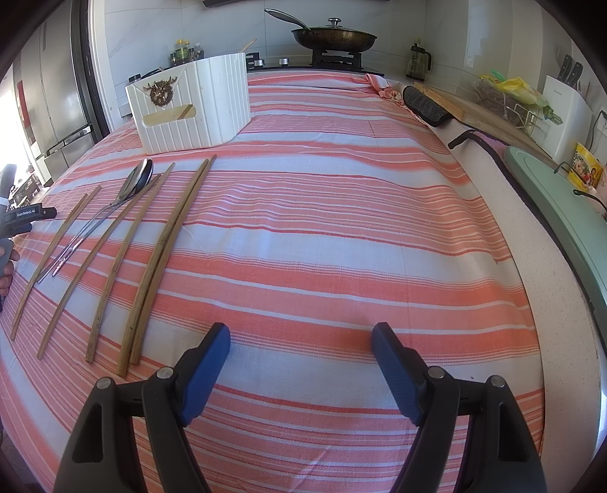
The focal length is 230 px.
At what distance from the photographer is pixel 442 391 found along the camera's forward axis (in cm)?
5.7

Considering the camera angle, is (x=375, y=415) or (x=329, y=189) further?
(x=329, y=189)

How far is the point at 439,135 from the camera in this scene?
0.270m

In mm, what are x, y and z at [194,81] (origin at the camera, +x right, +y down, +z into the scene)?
(-124, -214, 192)

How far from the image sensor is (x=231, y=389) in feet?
0.327

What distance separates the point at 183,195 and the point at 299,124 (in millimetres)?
205

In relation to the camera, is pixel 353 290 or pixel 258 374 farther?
pixel 353 290

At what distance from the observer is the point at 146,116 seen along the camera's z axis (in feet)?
0.741

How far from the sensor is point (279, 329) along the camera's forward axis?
121 mm

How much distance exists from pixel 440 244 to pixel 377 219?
0.054 m

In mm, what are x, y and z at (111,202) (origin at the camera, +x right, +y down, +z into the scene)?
(-225, -72, 206)

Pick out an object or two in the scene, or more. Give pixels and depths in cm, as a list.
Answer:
- orange-and-white striped cloth (323, 235): 16.2 cm
- metal spoon (134, 178): 20.3 cm
- white holder box (197, 106): 22.0 cm

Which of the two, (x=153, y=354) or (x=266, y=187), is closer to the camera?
(x=153, y=354)

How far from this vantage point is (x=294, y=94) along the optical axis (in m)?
0.446

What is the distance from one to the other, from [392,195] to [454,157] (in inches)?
6.23

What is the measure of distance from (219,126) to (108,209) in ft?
0.564

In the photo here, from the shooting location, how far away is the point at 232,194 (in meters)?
0.195

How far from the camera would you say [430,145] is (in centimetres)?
26.6
